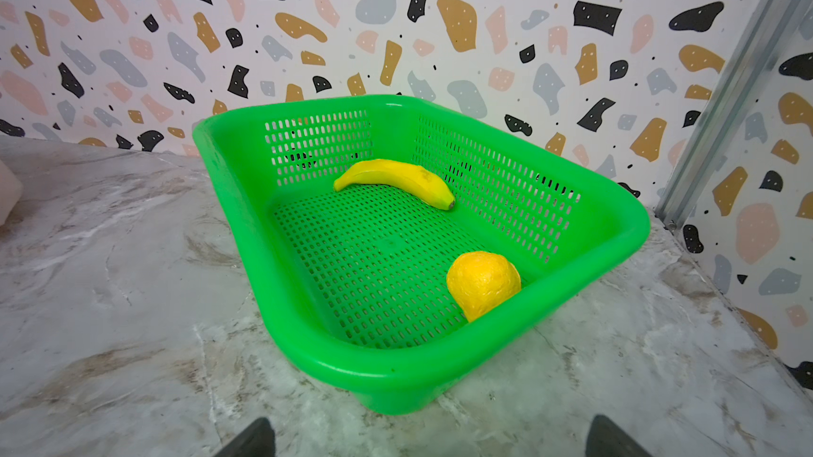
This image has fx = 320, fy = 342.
Before grasping the green basket located at (378, 365), should you move the gripper right?
Answer: No
How far must I push the gripper forward so the fingertips line up with the green basket located at (378, 365) in centimeters?
Answer: About 2.7 cm
